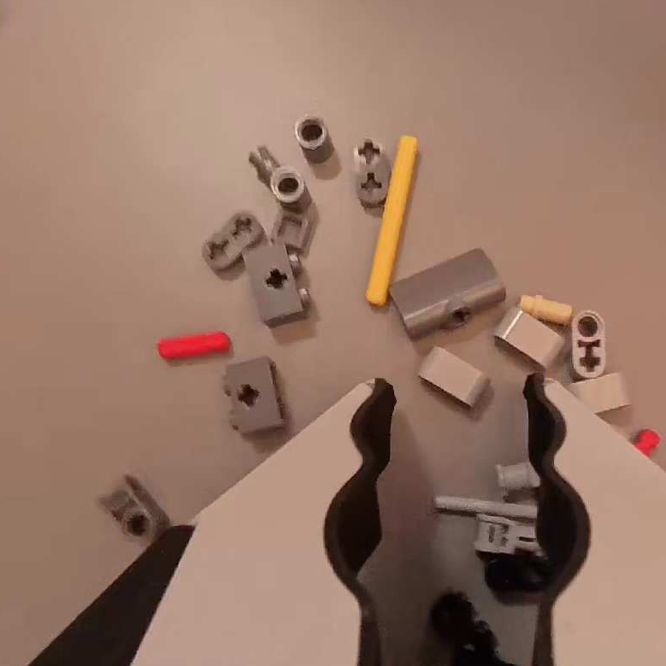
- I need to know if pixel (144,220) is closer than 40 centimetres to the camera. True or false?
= True.
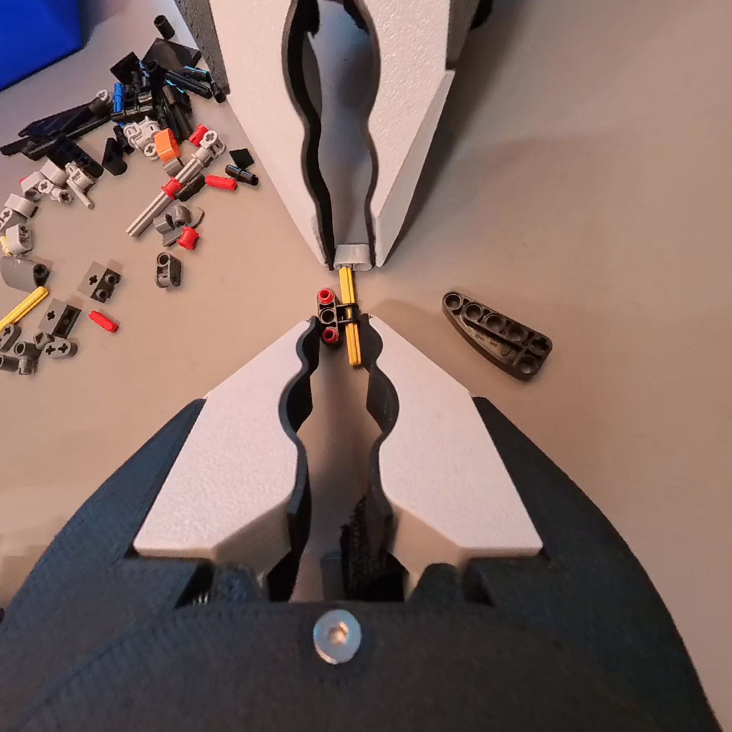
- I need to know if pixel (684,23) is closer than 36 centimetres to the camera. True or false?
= True.
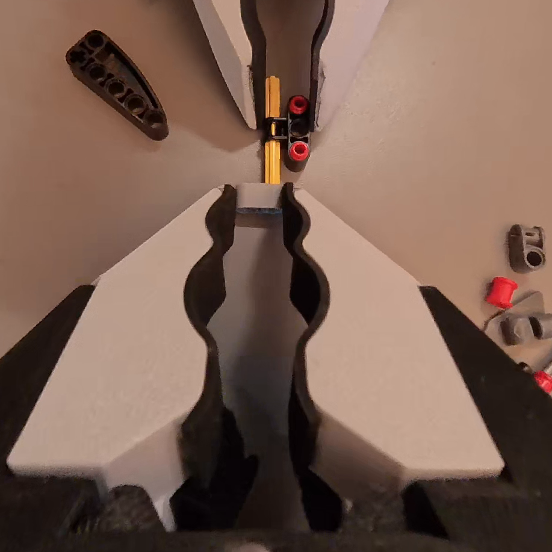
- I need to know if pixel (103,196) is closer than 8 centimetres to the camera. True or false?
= False.
